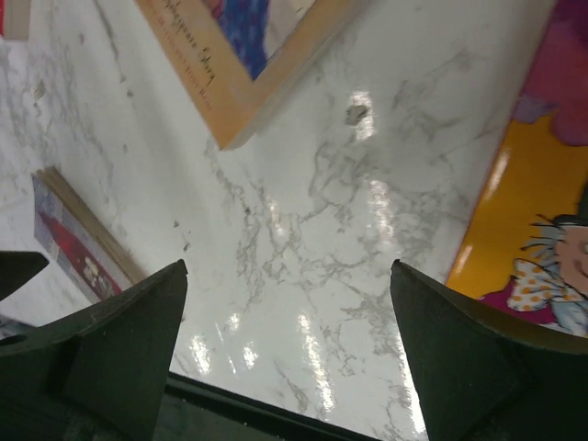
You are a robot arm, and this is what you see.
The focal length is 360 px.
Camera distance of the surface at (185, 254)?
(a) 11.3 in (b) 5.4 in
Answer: (a) 11.3 in
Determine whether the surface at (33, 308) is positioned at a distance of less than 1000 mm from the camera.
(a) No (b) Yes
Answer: (b) Yes
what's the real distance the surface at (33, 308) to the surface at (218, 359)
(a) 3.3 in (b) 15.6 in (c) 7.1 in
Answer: (b) 15.6 in
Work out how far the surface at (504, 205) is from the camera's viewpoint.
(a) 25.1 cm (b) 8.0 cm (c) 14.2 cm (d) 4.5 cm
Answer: (c) 14.2 cm
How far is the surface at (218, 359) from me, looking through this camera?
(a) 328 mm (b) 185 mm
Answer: (a) 328 mm
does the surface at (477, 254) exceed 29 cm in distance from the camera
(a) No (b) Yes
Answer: (a) No
